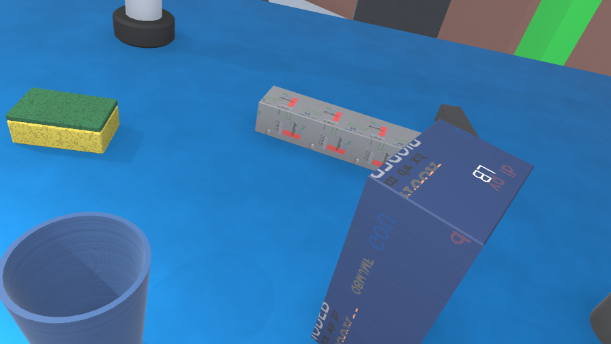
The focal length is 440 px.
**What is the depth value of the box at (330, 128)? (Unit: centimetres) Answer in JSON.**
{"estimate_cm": 49.1}

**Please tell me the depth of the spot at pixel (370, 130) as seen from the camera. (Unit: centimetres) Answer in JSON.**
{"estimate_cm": 49.6}

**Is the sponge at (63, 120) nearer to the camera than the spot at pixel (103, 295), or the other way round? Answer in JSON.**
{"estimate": "spot at pixel (103, 295)"}

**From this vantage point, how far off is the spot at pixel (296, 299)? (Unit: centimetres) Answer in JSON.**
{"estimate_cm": 35.0}

